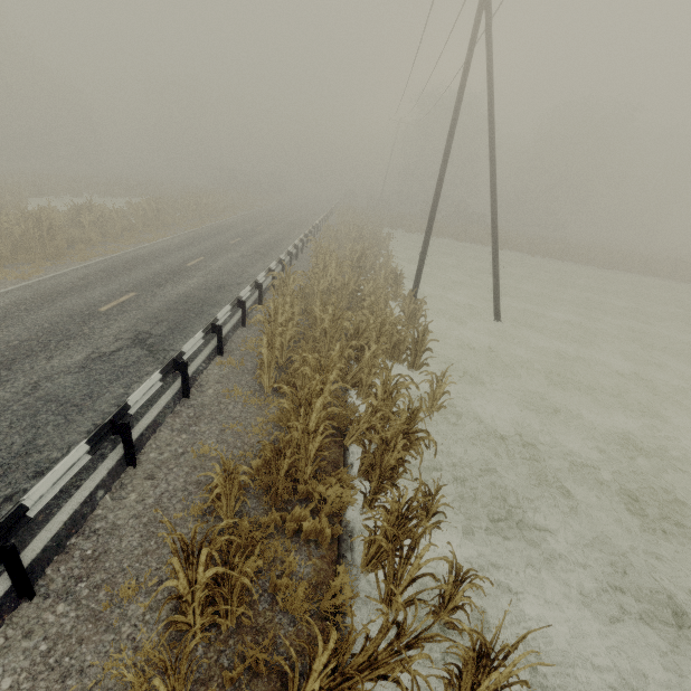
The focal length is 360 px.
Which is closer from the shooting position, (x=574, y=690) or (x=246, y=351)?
(x=574, y=690)

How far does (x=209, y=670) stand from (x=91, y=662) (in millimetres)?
1159

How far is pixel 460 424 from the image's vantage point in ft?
29.5

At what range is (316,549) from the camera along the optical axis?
16.6ft

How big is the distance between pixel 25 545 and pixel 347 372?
697 cm

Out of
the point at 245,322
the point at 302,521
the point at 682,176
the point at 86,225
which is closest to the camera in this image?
the point at 302,521

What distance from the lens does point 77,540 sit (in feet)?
15.4

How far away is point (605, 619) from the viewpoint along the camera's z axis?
5.12m

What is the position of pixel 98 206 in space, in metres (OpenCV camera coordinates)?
(-13.79, -7.79, 20.19)

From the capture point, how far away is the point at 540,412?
395 inches

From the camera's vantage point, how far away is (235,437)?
6813mm

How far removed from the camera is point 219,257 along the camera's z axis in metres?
17.7

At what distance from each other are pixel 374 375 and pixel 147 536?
17.9 ft

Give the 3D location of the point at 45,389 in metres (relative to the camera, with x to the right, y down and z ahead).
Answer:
(-5.83, 0.86, 7.02)

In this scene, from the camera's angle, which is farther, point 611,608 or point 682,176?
point 682,176

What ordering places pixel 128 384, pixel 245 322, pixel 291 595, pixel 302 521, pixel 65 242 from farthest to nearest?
pixel 65 242 > pixel 245 322 > pixel 128 384 > pixel 302 521 > pixel 291 595

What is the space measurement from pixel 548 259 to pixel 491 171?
25.2 meters

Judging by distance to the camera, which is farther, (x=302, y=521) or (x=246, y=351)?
(x=246, y=351)

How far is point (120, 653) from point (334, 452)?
4012 millimetres
